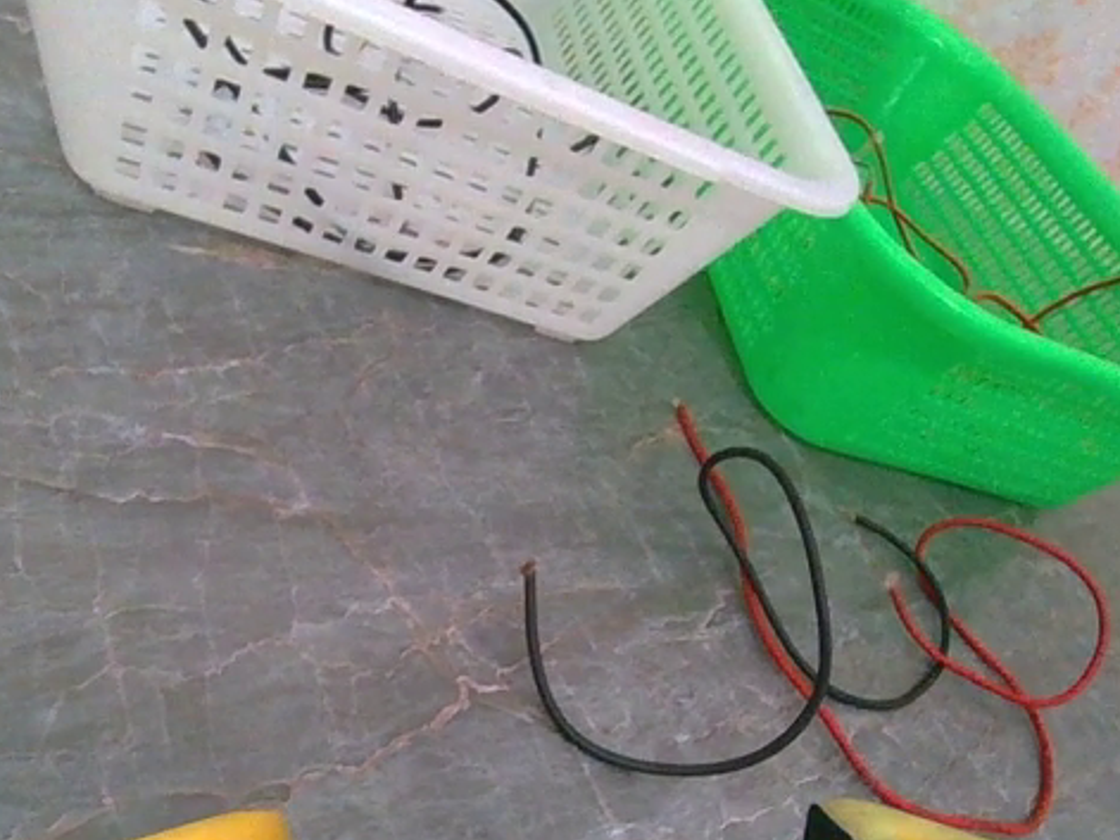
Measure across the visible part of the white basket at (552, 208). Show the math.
Physical span ≈ 24.1 cm
Edge pixels: (60, 136), (835, 136)
Span in the image = 835 − 60 = 775 px
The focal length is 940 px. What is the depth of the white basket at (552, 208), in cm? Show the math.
Distance = focal length × physical span ÷ span in the image = 940 × 24.1 ÷ 775 = 29.2 cm
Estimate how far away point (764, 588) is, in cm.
32.4
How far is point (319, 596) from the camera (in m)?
0.240
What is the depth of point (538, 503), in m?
0.298
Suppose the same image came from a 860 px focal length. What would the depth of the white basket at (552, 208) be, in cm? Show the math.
Distance = focal length × physical span ÷ span in the image = 860 × 24.1 ÷ 775 = 26.7 cm
